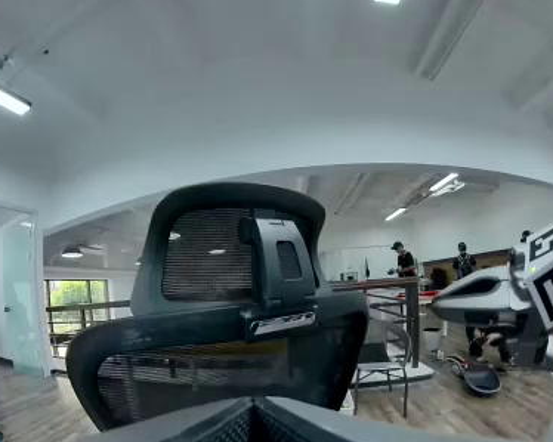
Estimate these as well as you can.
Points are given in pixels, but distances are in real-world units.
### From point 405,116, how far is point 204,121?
about 218.6cm

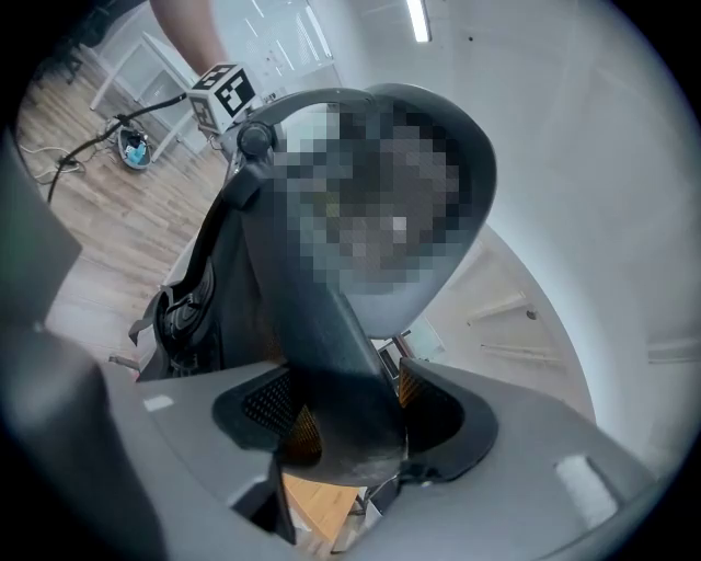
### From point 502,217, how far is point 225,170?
about 412.5cm

